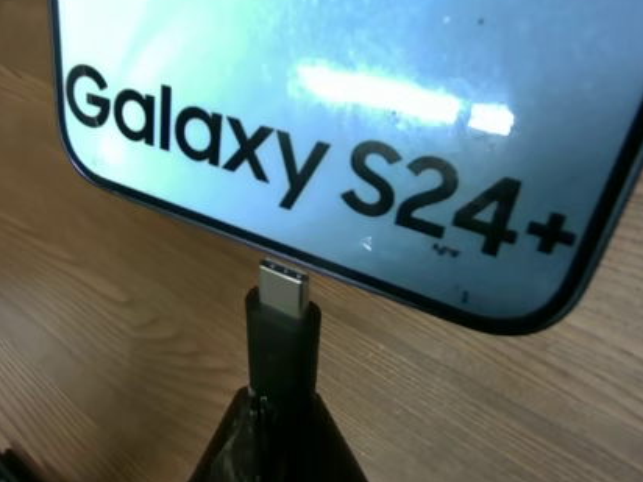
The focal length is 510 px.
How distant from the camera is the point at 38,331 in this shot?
535mm

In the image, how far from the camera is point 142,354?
18.83 inches

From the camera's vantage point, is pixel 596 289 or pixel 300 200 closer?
pixel 300 200

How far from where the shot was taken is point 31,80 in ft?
2.077

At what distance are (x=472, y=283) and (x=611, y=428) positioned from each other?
34.3cm

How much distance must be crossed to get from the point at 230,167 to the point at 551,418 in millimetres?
351

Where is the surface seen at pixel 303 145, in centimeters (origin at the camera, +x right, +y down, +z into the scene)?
(-0.2, -1.1, 6.0)

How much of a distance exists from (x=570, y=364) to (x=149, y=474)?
1.184 ft

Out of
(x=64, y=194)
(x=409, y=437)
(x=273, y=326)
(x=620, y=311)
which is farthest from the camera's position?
(x=64, y=194)

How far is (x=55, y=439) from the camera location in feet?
1.632

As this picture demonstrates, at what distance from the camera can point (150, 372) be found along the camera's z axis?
472 millimetres

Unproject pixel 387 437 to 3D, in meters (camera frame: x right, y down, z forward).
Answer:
(0.049, 0.146, 0.382)

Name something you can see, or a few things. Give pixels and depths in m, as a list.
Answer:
- brown wooden table (609, 404): 0.337 m

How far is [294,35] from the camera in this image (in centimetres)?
5.6

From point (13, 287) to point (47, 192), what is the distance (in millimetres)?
117

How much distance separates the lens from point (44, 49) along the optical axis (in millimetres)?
637

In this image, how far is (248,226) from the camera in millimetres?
67

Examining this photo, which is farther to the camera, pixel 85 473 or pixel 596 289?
pixel 85 473
